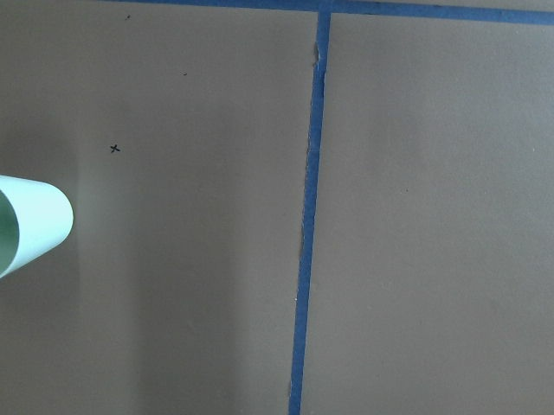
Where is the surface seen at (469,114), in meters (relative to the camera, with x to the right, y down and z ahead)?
(0.155, -0.074, 0.323)

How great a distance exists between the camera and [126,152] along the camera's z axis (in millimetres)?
333

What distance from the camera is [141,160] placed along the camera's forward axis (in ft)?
1.092

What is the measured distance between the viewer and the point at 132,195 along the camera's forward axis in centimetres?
33.6

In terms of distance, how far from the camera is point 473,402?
1.126ft

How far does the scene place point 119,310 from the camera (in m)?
0.345

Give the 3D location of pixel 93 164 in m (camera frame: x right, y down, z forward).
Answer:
(-0.155, -0.035, 0.334)

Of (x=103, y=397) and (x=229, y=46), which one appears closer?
(x=229, y=46)

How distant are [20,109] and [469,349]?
1.405 feet

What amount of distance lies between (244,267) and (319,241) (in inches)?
2.65

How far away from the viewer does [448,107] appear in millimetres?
323

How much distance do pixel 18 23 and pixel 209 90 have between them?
6.52 inches

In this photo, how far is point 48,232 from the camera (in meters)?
0.293

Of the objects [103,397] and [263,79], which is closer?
[263,79]

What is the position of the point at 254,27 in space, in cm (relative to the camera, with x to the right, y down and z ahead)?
(-1.9, -14.4, 32.2)

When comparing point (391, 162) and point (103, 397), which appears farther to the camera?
point (103, 397)

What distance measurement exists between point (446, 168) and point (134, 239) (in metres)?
0.266

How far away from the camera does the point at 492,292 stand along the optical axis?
1.099ft

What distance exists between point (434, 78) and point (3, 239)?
37.4 centimetres

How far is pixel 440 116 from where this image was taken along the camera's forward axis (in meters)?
0.324

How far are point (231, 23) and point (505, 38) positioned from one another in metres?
0.219
